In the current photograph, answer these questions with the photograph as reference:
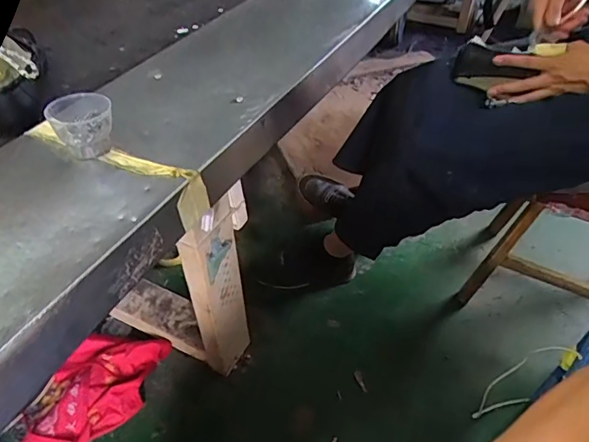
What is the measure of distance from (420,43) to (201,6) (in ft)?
5.212

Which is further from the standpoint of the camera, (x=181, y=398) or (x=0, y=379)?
(x=181, y=398)

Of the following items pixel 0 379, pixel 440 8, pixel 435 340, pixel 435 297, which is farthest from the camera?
pixel 440 8

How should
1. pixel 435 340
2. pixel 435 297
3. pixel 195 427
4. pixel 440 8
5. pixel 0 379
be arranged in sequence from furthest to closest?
1. pixel 440 8
2. pixel 435 297
3. pixel 435 340
4. pixel 195 427
5. pixel 0 379

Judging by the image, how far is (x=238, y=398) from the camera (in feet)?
3.415

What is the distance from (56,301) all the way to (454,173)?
68.8 centimetres

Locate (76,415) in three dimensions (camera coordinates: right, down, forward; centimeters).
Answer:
(-44.9, 40.0, 99.9)

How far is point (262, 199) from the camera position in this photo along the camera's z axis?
145.0 centimetres

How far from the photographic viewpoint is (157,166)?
500 mm

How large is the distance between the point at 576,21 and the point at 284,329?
884 mm

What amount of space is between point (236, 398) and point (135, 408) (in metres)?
0.212

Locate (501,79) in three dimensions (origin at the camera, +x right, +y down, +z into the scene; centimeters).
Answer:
(37.2, -25.4, 87.1)

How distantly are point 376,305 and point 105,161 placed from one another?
2.775ft

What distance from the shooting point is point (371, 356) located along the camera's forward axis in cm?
110.6

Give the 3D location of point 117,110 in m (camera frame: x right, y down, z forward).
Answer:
(-0.207, -0.129, 0.568)

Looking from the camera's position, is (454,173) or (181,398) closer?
(454,173)

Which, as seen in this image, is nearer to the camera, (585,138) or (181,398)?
(585,138)

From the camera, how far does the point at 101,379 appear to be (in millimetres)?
1040

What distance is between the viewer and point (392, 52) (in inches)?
85.72

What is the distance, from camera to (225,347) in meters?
1.015

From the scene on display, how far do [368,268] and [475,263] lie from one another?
28.1 centimetres

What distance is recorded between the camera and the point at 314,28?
91.5cm

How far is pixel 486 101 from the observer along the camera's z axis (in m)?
0.897
